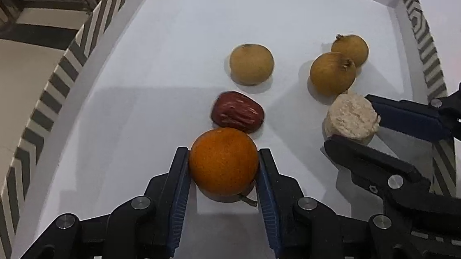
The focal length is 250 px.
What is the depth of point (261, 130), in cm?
13.8
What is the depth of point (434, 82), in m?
0.125
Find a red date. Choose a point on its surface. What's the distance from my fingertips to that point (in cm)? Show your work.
Where the fingertips would meet: pixel (222, 162), depth ~ 13.1 cm
Red date: pixel (237, 111), depth ~ 12.4 cm
Forward = object depth - fingertip depth = 12.4 - 13.1 = -0.7 cm
Right of the fingertips ~ 0.7 cm
Down from the fingertips ~ -2.8 cm
Distance = sqrt(forward**2 + right**2 + down**2) = sqrt((-0.7)**2 + 0.7**2 + (-2.8)**2) = 3.0 cm
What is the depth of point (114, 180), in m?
0.122
